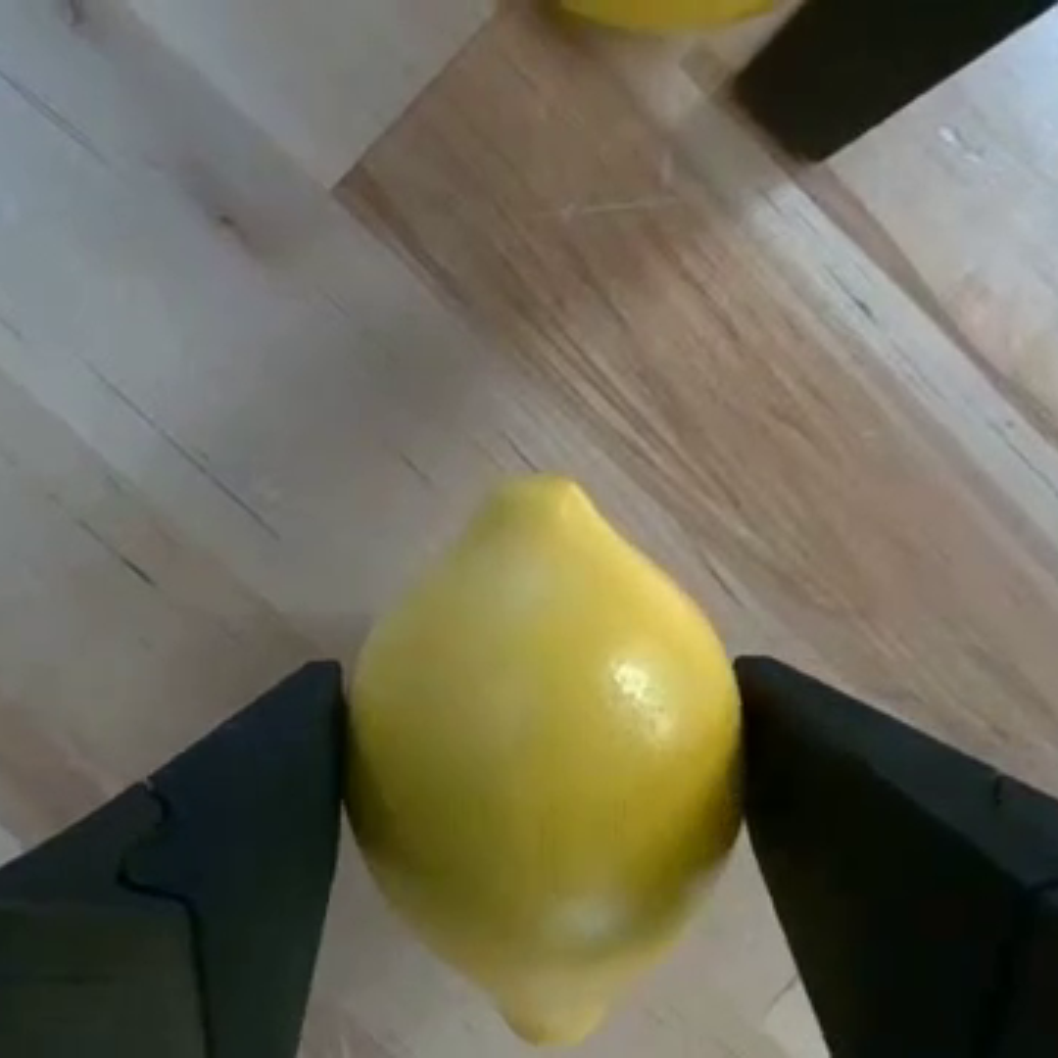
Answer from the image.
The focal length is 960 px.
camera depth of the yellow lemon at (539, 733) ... 9.2 centimeters
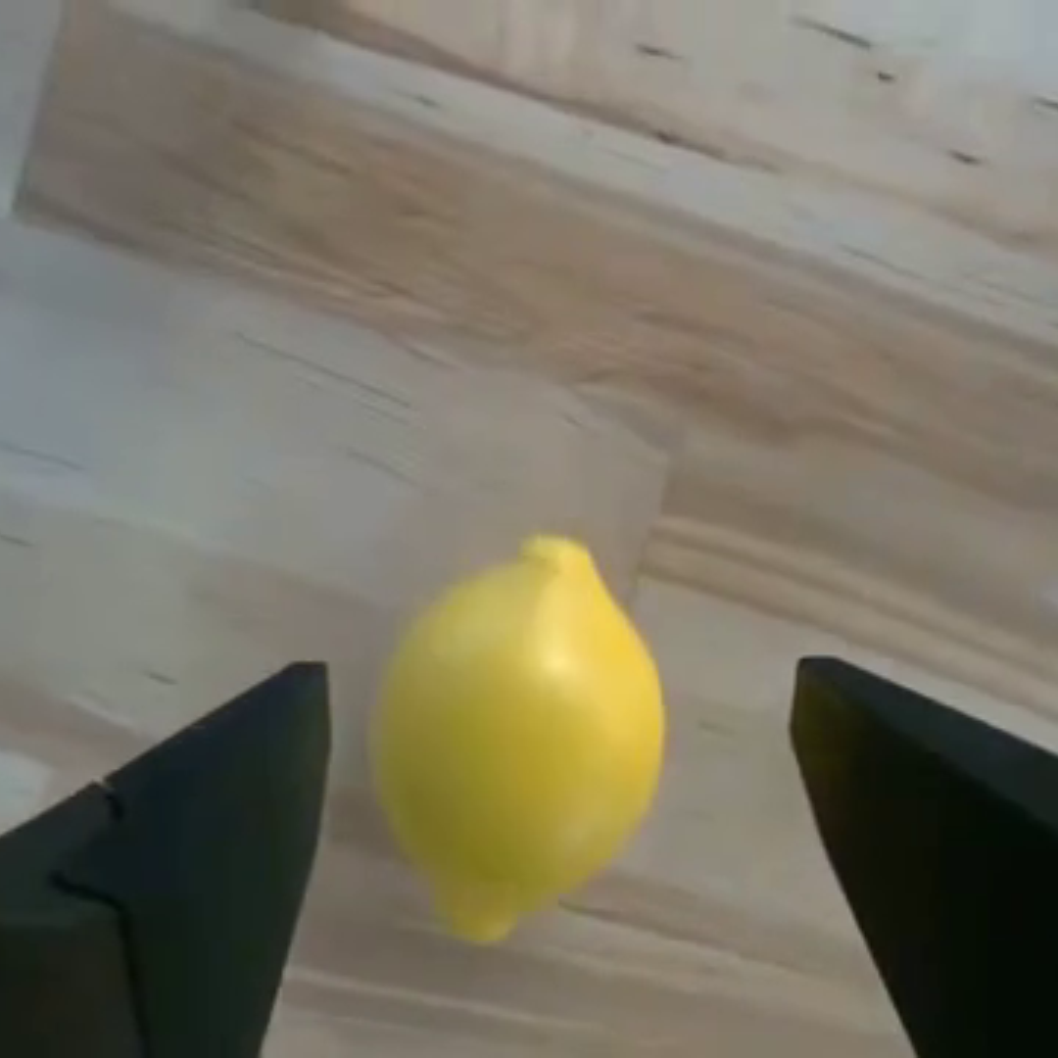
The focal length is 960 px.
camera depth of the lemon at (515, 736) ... 13.0 centimeters
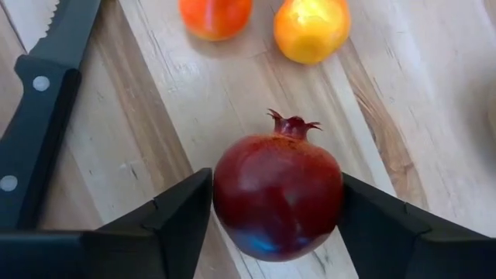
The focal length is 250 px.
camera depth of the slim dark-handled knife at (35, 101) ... 9.8 centimeters
